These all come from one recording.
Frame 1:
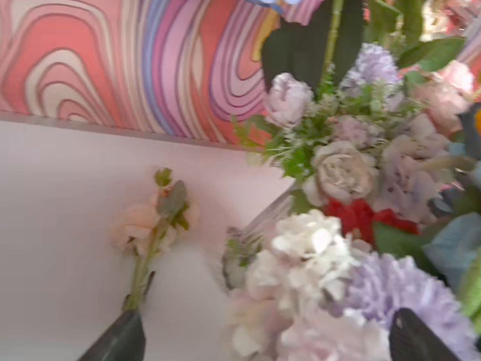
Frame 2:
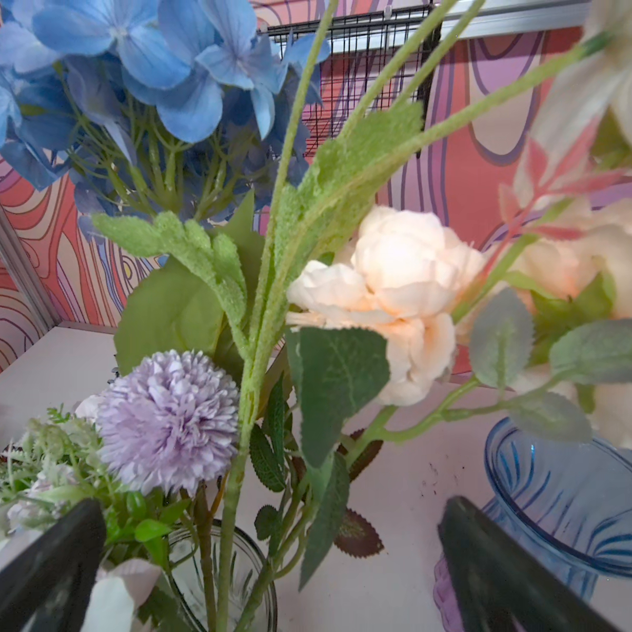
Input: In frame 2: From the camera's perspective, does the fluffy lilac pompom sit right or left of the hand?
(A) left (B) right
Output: A
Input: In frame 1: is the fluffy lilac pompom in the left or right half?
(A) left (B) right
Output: B
